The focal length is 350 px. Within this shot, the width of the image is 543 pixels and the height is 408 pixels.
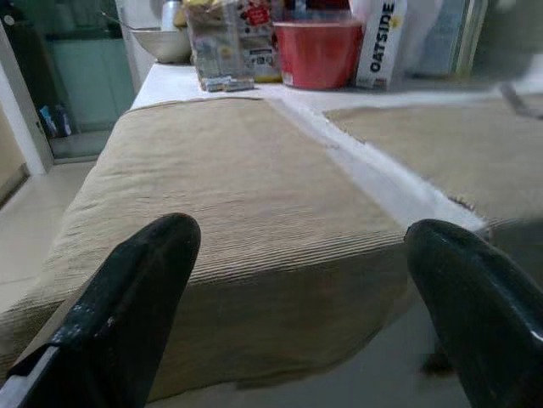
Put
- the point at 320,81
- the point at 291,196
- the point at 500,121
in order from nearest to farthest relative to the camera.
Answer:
the point at 291,196
the point at 500,121
the point at 320,81

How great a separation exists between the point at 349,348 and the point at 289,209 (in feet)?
0.301

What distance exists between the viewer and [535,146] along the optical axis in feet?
0.900

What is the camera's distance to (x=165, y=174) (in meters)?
0.244

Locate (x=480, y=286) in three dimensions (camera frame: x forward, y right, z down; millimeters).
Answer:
(68, 41, 16)

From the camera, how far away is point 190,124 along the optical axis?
1.140ft

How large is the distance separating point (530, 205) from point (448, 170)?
56 mm

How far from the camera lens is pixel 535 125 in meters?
0.320

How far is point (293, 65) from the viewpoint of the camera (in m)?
0.475

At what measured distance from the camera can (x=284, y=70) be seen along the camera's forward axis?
49.6 cm

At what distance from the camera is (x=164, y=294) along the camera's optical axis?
0.078 metres

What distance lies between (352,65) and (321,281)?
1.297ft

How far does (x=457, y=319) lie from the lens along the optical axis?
75 mm

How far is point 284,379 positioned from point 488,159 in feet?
0.704

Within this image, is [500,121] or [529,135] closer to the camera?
[529,135]

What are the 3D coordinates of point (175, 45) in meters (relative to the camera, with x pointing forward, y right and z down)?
(0.681, -0.198, -0.320)

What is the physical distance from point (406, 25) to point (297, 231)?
39.4cm

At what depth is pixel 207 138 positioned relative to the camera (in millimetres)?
308

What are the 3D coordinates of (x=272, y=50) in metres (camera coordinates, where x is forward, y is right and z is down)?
(0.516, -0.001, -0.235)

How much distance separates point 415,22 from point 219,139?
0.344m

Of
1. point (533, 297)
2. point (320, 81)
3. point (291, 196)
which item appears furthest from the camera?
point (320, 81)

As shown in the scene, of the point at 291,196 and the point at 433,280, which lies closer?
the point at 433,280

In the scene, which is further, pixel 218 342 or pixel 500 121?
pixel 500 121
